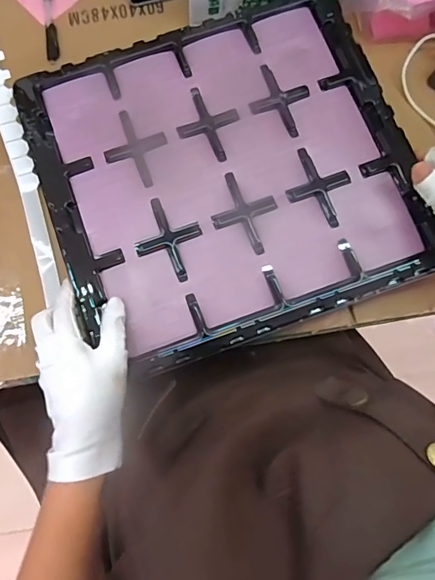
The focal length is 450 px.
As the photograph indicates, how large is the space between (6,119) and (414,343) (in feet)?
2.973

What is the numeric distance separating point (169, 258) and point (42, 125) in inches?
7.92

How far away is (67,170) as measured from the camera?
1.498 feet

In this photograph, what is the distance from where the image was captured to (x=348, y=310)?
1.736 ft

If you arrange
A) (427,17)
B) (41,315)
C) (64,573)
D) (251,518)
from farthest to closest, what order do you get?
(427,17) → (41,315) → (64,573) → (251,518)

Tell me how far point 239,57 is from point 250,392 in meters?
0.359

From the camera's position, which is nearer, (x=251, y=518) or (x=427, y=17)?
(x=251, y=518)

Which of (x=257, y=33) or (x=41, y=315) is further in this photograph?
(x=257, y=33)

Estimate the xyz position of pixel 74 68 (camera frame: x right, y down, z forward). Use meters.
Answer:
(-0.155, -0.241, 0.459)

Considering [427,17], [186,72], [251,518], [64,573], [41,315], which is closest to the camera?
[251,518]

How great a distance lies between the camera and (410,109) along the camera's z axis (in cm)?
56.1

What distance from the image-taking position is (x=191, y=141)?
470 mm

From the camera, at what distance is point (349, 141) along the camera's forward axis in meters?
0.484

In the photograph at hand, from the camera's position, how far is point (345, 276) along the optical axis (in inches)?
18.38

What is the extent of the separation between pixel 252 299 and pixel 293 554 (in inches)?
9.00

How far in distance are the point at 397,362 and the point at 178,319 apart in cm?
73.3

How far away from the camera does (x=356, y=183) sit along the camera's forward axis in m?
0.477

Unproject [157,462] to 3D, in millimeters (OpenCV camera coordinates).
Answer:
(-55, 152, 421)

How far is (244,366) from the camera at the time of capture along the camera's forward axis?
0.529 m

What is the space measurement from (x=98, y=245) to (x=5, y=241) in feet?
0.437

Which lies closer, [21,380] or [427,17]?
[21,380]

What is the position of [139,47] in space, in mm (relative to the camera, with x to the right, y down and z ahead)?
(-85, -266, 467)

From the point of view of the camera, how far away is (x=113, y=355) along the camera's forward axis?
406mm
